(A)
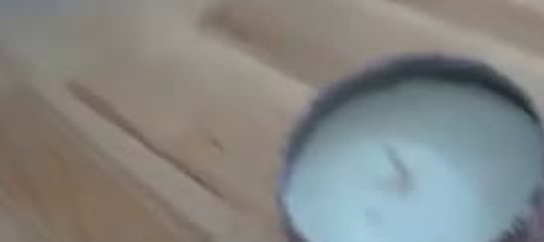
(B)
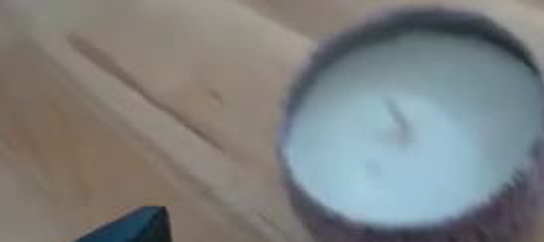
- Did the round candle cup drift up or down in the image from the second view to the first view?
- down
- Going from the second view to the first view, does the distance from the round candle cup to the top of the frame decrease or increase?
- increase
